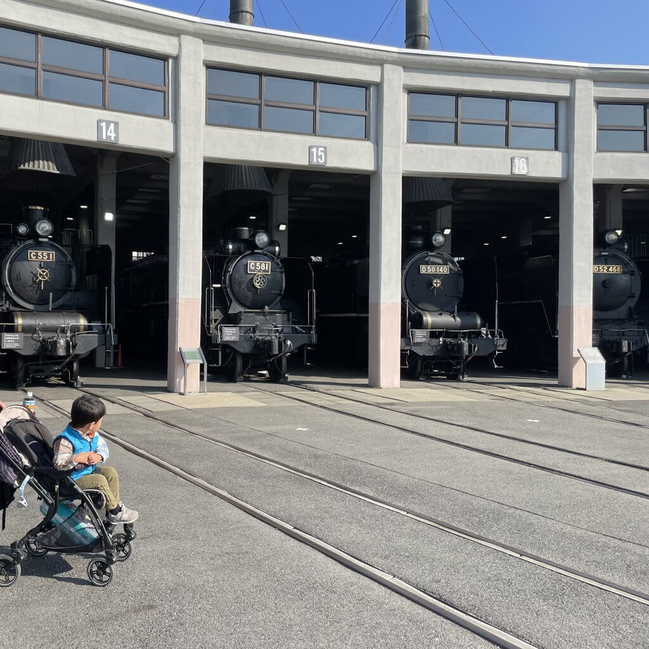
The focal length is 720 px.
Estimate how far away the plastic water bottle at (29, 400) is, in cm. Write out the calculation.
Opposite edges: (29, 391), (28, 409)
Physical size ~ 13.1 cm
Size in pixels = sqrt((29 - 28)**2 + (409 - 391)**2) = 18 px
Depth = focal length * physical size / size in pixels = 720 * 13.1 / 18 = 524.0 cm
